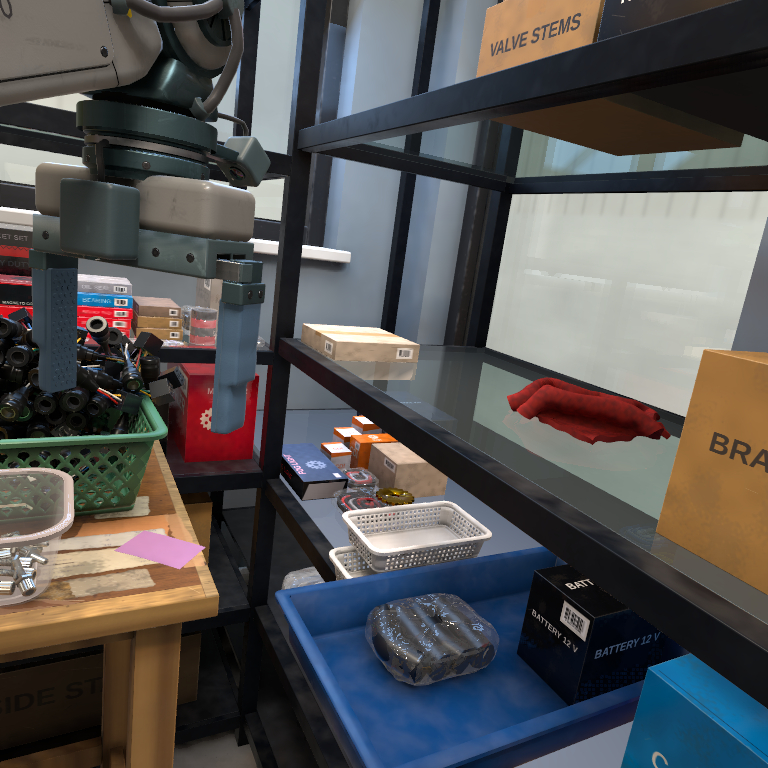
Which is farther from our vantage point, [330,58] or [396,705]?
[330,58]

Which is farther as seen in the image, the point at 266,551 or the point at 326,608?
the point at 266,551

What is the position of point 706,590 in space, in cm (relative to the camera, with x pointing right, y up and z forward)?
(20.0, -12.8, 36.5)

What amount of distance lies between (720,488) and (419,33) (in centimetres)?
138.1

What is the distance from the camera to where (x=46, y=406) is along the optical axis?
66.4 centimetres

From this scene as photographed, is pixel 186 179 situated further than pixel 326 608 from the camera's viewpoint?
No

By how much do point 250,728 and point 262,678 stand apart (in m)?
0.138

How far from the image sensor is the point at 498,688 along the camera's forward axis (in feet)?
2.074

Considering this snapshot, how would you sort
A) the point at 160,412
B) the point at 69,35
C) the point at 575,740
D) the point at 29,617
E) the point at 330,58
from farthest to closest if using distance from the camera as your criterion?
the point at 330,58 → the point at 160,412 → the point at 575,740 → the point at 29,617 → the point at 69,35

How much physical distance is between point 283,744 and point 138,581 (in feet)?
2.639

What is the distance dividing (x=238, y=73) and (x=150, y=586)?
111.1cm

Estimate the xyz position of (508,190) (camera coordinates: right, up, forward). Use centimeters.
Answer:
(24.5, 38.0, 115.8)

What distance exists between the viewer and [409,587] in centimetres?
72.4

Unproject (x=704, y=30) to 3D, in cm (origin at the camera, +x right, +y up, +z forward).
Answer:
(18.7, 20.7, 34.4)

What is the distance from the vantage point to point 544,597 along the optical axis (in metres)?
0.650

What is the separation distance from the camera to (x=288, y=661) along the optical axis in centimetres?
101.0

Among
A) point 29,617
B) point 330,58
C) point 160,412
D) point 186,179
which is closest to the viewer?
point 186,179

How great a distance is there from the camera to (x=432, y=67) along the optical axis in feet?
5.030

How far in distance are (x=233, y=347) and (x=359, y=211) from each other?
131.7 cm

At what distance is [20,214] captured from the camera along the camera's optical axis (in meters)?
1.184

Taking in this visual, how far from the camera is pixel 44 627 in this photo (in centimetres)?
46.3

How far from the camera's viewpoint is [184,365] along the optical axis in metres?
1.087

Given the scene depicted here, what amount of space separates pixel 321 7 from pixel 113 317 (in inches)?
23.00
